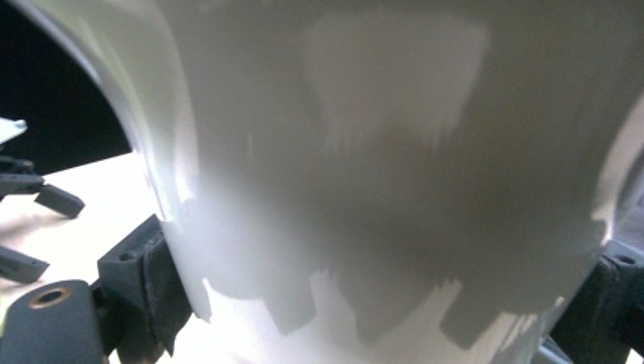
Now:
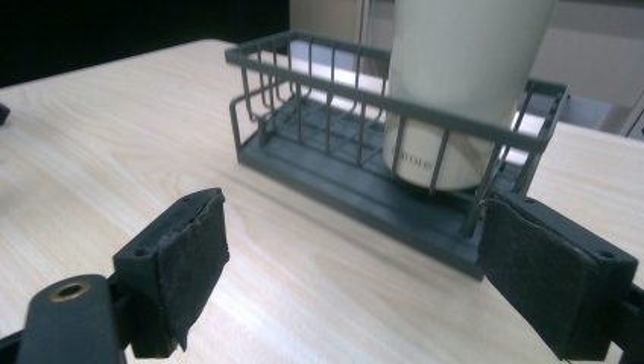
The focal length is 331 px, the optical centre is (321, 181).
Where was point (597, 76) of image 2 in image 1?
out of view
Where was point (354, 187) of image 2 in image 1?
out of view
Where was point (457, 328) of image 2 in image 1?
out of view
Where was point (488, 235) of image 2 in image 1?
on the gripper
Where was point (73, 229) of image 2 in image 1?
out of view
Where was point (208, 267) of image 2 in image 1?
on the gripper
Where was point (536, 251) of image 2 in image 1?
on the gripper
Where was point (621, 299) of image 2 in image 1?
on the gripper
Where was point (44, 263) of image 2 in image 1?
out of view
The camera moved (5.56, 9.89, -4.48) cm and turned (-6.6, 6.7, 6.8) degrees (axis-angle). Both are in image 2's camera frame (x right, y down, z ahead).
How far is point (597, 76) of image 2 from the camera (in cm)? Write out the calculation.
Same point in image 1: out of view, so can't triangulate
Depth by eye ≈ 132.1 cm
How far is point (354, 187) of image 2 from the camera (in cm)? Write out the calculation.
Same point in image 1: out of view, so can't triangulate
Depth by eye ≈ 26.3 cm
